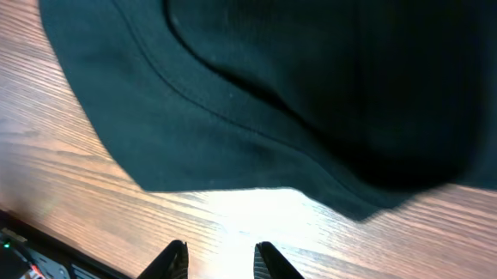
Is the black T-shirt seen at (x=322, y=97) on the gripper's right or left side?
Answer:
right
